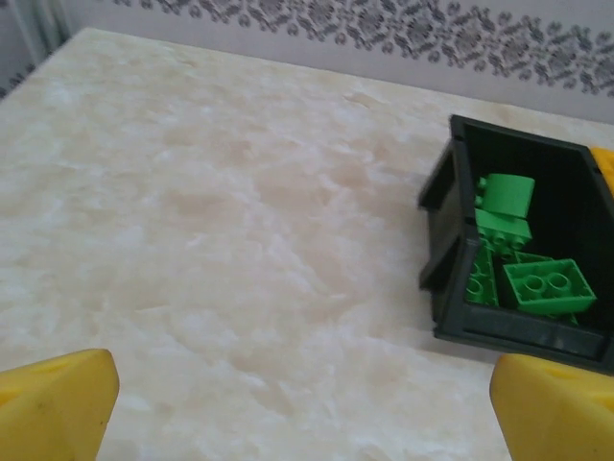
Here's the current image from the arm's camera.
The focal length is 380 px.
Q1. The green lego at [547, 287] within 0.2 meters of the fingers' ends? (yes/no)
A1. no

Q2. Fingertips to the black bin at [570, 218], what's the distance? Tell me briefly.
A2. Roughly 0.305 meters.

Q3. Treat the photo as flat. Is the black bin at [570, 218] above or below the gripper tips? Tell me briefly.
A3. The black bin at [570, 218] appears above the gripper tips in the photo.

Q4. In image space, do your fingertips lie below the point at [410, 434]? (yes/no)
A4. No.

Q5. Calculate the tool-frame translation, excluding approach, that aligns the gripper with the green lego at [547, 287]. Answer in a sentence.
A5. You'd move 0.169 meters to the right and 0.076 meters down.

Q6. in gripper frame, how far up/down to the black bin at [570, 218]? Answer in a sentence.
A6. The TCP, moving up or down in the tool frame to center on the black bin at [570, 218], needs to go 0.050 meters down.

